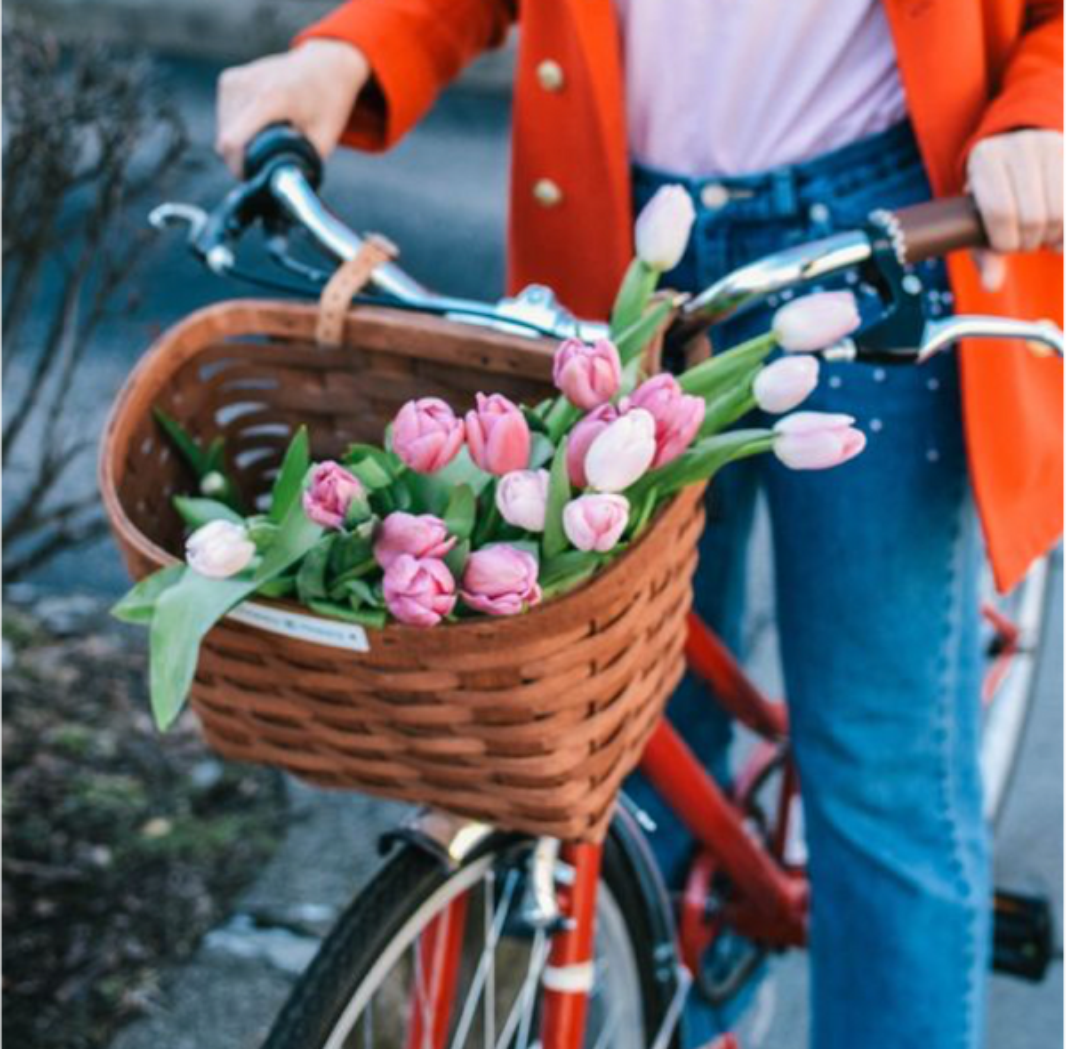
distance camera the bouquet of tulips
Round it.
Maybe 1.4 m.

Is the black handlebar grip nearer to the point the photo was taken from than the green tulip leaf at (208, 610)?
No

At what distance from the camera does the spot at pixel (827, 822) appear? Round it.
Looks like 1.9 m.

